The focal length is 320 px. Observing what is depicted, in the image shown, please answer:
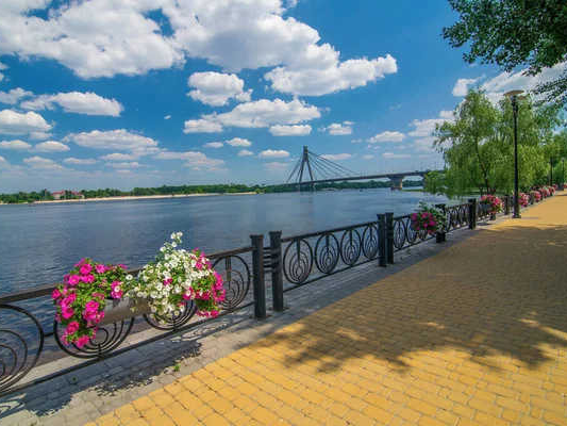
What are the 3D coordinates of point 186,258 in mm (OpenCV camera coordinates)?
(-1004, 466, 3302)

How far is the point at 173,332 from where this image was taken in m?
3.74

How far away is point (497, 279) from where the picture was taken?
6.17m

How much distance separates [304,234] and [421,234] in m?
4.95

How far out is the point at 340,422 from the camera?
2.56 meters

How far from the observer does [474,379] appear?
308 cm

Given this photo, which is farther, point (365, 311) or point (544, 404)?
point (365, 311)

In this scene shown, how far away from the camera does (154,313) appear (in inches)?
124

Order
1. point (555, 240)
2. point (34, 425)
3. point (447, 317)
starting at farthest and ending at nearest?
point (555, 240)
point (447, 317)
point (34, 425)

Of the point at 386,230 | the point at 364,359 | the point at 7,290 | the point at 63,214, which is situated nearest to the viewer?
the point at 364,359

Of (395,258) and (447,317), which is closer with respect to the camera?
(447,317)

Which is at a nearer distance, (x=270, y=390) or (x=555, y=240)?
(x=270, y=390)

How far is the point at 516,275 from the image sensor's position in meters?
6.40

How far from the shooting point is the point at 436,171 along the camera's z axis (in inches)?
855

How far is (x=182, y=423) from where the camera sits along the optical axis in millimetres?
2565

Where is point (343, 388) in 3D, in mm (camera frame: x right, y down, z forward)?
(536, 1594, 2981)

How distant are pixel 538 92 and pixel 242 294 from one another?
1139cm

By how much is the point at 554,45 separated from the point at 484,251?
475 cm

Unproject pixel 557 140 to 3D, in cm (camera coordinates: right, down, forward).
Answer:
(2740, -730, 3371)

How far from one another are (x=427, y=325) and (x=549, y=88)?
10.0m

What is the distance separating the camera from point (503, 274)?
650 centimetres

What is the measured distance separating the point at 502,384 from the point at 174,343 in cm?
339

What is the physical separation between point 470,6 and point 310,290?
24.0ft
